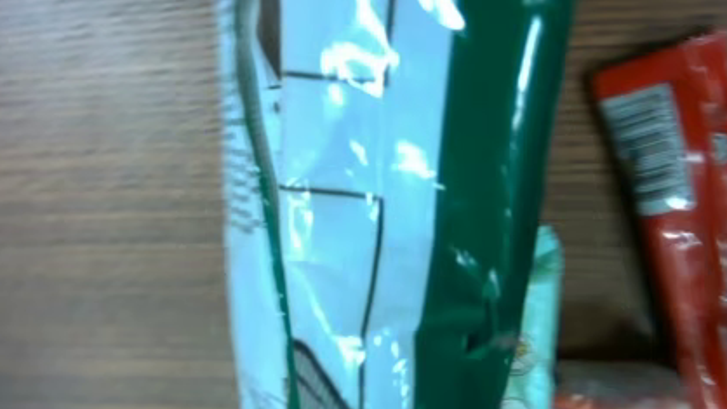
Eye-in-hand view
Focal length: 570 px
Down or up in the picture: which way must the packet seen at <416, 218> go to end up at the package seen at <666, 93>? up
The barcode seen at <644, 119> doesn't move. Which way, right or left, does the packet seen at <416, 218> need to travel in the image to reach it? right
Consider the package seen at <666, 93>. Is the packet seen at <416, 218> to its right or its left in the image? left
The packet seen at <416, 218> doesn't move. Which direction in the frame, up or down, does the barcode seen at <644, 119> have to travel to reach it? down
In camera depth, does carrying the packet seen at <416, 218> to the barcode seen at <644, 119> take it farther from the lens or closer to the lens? farther
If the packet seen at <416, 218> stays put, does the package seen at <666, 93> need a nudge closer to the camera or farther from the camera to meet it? closer
